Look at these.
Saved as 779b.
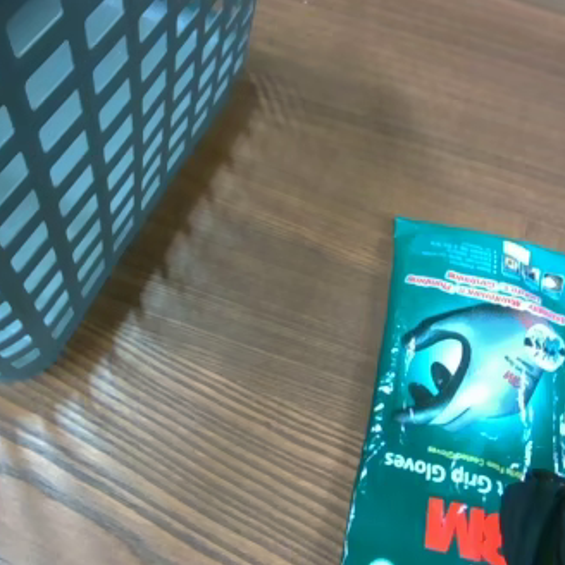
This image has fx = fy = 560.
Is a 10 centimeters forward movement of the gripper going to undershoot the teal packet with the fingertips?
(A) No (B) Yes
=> (B)
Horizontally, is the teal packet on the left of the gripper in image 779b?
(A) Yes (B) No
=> (B)
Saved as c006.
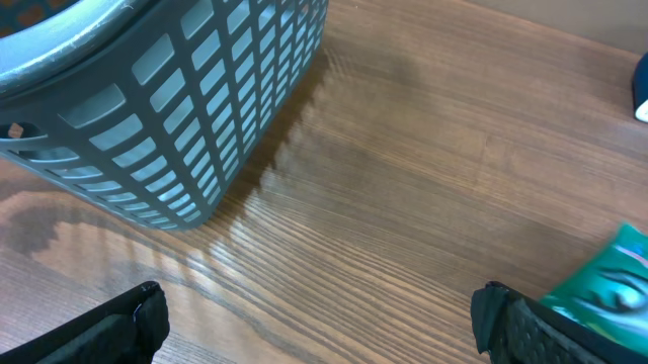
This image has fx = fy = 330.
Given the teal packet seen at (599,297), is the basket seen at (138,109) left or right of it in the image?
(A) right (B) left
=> (B)
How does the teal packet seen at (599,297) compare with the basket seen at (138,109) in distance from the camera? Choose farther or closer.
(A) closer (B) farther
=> (B)
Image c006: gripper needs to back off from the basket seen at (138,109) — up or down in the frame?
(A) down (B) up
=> (A)
